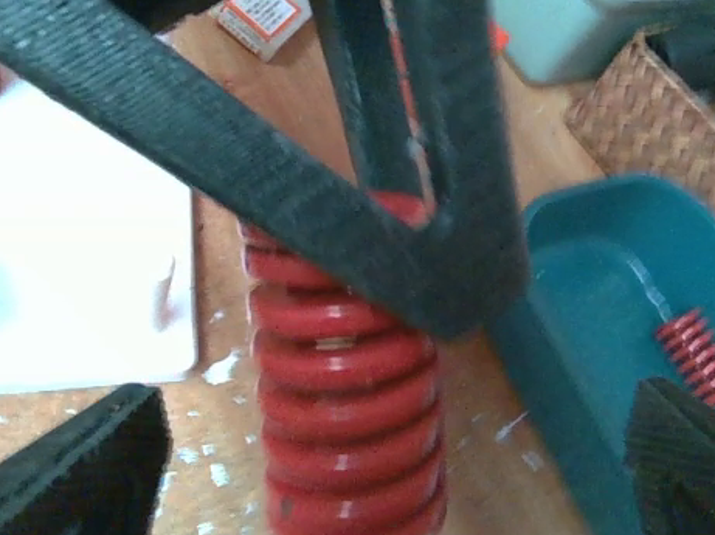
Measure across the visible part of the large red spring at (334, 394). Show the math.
Real span ~ 2.6 cm
Edges: (259, 401), (438, 385)
Apparent span = sqrt((438 - 259)**2 + (401 - 385)**2) = 180 px
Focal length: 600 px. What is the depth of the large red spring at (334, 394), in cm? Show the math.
Distance from the camera = focal length * real span / apparent span = 600 * 2.6 / 180 = 8.7 cm
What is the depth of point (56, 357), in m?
0.231
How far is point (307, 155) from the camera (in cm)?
6.3
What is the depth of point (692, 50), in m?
0.390
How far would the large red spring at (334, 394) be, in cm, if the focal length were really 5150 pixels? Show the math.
Distance from the camera = focal length * real span / apparent span = 5150 * 2.6 / 180 = 74.4 cm
